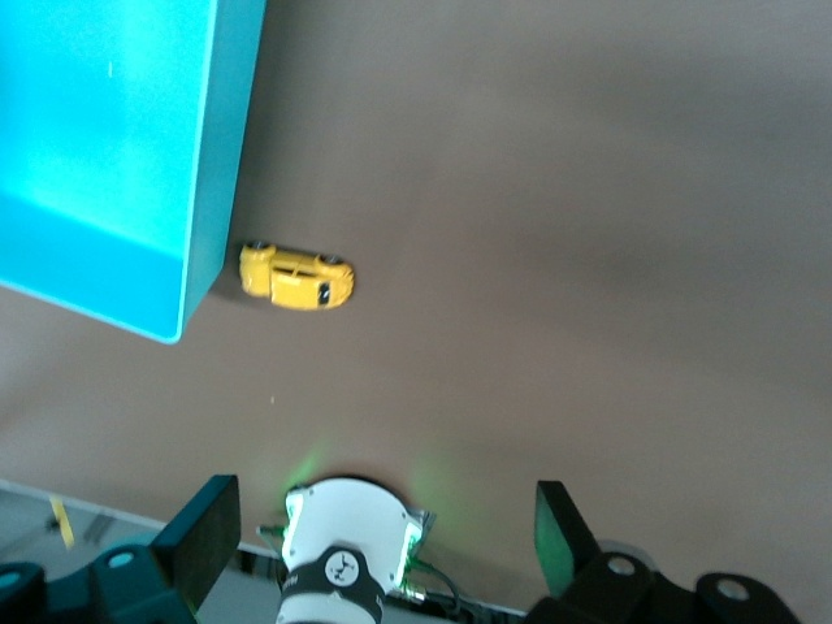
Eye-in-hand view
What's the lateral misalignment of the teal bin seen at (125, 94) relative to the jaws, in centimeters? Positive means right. -22.9
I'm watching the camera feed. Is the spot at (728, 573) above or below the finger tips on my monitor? Below.
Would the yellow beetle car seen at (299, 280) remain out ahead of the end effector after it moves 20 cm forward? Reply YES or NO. YES.
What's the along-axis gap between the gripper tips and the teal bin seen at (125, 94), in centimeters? 26.0
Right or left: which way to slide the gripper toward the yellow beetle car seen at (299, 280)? left
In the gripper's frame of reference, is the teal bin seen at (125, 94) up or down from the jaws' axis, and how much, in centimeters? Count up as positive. 22.1
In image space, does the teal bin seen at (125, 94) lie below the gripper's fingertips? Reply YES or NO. NO.
